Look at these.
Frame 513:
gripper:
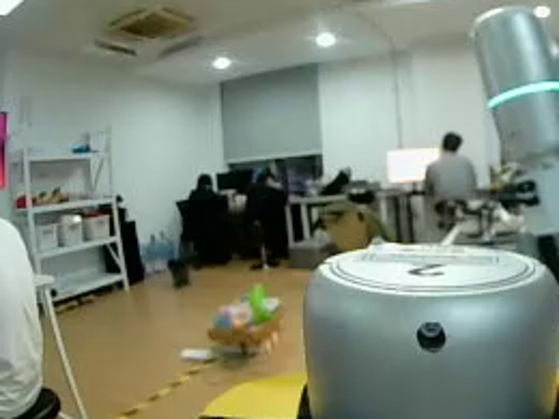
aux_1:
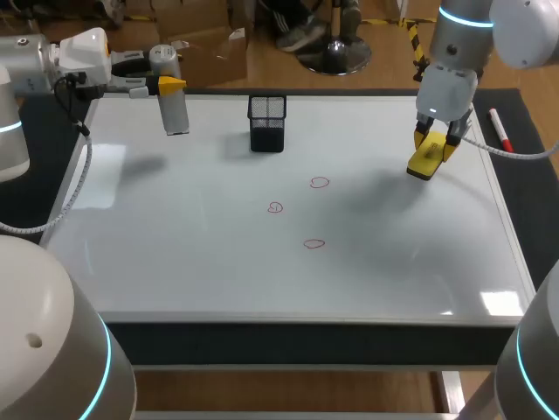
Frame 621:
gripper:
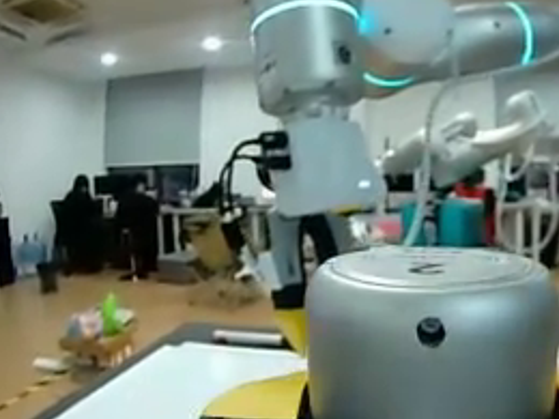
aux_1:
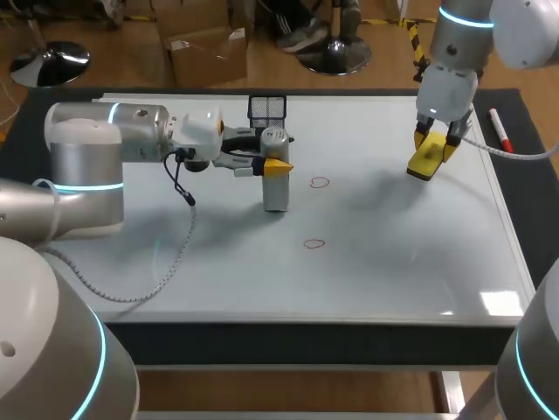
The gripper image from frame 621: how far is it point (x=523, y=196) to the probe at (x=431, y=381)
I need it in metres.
I'd say 5.08 m.
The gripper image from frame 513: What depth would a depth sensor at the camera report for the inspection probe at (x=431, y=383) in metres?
Around 0.07 m.
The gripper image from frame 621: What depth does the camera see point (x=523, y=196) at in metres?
About 4.43 m from the camera.
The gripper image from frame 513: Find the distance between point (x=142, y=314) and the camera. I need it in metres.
Depth: 3.79 m.
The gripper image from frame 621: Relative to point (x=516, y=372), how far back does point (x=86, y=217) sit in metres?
Looks like 5.11 m.
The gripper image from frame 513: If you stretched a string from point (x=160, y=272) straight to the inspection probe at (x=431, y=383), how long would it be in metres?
Close to 5.74 m.
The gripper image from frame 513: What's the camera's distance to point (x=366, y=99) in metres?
Looks like 5.19 m.
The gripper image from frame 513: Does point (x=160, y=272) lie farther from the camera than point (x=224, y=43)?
Yes
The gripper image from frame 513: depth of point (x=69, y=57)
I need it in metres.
It's 4.59 m away.
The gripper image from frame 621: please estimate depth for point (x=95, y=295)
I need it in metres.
It's roughly 4.08 m from the lens.
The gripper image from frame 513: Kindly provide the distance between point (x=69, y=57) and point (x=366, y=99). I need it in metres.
Straight line: 3.56 m.
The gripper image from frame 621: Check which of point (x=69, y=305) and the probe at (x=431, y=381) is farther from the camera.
That would be point (x=69, y=305).
